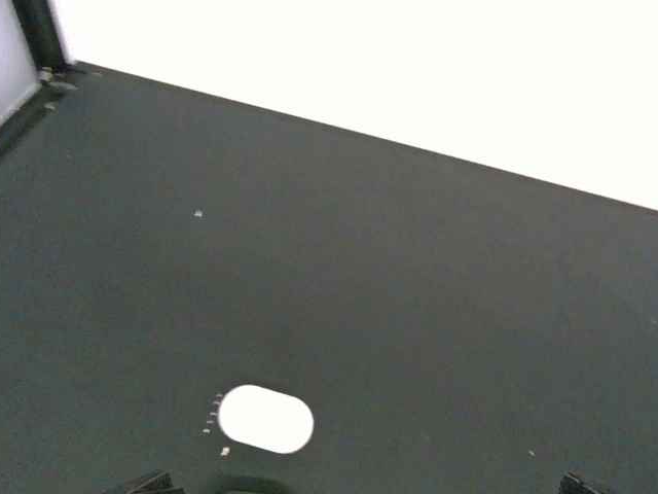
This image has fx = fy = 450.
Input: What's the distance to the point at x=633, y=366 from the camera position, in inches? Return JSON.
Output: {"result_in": 16.7}
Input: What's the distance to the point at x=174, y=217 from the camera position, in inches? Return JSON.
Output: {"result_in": 17.5}
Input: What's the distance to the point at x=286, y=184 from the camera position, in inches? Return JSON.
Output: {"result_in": 19.7}
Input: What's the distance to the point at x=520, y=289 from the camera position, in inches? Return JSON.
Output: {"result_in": 18.2}
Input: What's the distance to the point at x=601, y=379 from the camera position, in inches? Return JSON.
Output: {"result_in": 16.1}
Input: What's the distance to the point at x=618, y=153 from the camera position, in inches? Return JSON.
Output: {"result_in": 21.6}
